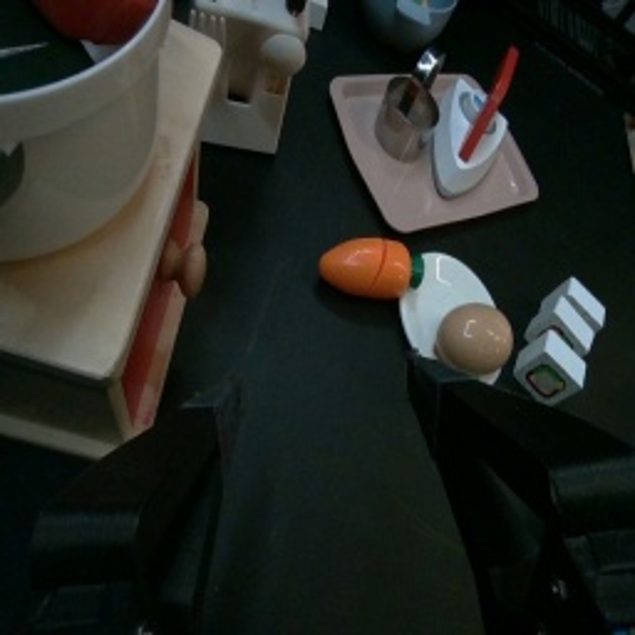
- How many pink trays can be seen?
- There is one pink tray.
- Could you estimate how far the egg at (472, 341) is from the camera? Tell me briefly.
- About 27.7 centimeters.
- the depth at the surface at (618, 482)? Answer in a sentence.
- That's 7.3 centimeters.
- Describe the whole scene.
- Toy food and kitchen items are spread over a dark surface, including an orange toy carrot, a brown egg on a white plate and some white blocks. Further back, a pink tray holds a metal cup and a white object with a red part, while a white pot sits on a wooden toy unit at the left. The dark jaws of a gripper reach in from the bottom.
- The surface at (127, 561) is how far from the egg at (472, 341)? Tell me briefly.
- About 25.4 centimeters.
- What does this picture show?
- It shows a gripper's view of a dark surface with toy food, a small plate, a tray and a wooden toy kitchen unit.
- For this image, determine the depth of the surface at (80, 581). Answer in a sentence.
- That's 6.8 centimeters.
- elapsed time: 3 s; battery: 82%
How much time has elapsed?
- 3 seconds have elapsed.
